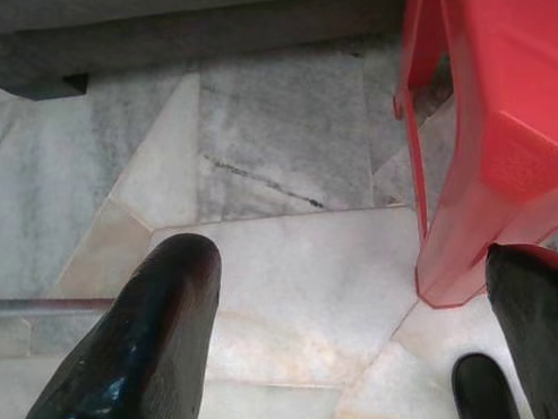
What's the distance from my viewpoint to the spot at x=503, y=30?
=> 8.7 inches
I'd like the distance from the camera to the spot at x=44, y=117.
=> 36.5 inches
How far back from the lens is the spot at x=157, y=266?
=> 3.2 inches
Please report the distance between the lens and the spot at x=418, y=181.
=> 21.6 inches
